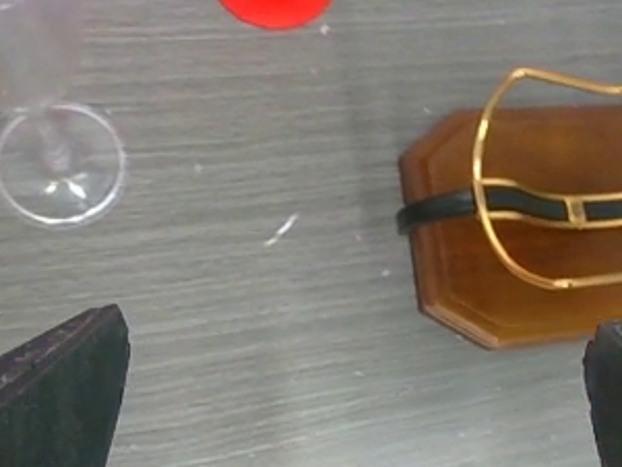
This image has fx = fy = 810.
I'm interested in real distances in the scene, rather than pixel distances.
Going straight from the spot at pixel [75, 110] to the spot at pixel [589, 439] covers 33.3 cm.
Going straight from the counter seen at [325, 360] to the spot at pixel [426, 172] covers 11.7 cm.
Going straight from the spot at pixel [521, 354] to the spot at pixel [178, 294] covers 19.0 cm.
